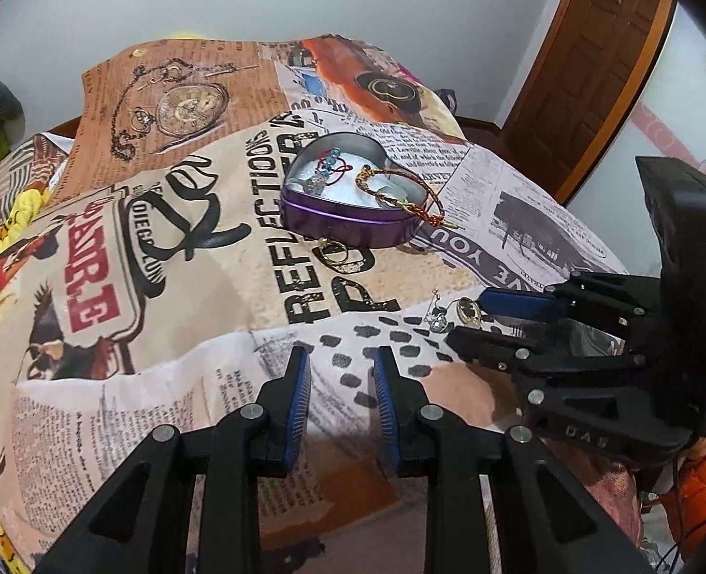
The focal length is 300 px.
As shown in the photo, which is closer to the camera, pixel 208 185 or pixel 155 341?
pixel 155 341

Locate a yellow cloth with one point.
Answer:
(14, 216)

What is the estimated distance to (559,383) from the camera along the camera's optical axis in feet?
0.331

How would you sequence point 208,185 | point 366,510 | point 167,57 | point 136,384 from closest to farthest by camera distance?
point 366,510, point 136,384, point 208,185, point 167,57

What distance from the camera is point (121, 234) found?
16.3 centimetres

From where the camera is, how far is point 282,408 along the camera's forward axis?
8.4cm

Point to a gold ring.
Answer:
(336, 253)

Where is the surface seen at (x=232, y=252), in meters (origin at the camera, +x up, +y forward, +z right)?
(0.020, 0.165, -0.071)

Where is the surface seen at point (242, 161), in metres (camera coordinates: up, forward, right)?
(0.102, 0.215, -0.090)

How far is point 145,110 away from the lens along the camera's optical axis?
327 millimetres

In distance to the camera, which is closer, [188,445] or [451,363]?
[188,445]

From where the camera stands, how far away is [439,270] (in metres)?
0.194

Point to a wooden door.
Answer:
(599, 66)

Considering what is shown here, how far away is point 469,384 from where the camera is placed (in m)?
0.140

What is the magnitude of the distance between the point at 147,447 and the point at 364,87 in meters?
0.677

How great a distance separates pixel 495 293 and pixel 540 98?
2.072 m

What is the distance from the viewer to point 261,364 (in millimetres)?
126

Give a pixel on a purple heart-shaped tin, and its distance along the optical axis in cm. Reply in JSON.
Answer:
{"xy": [343, 221], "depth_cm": 18.0}

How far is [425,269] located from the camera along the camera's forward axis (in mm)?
194

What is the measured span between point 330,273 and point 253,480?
126 mm

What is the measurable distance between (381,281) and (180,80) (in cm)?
51.1

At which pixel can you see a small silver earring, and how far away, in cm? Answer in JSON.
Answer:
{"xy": [437, 316], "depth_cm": 17.4}

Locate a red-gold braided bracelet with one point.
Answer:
(410, 202)
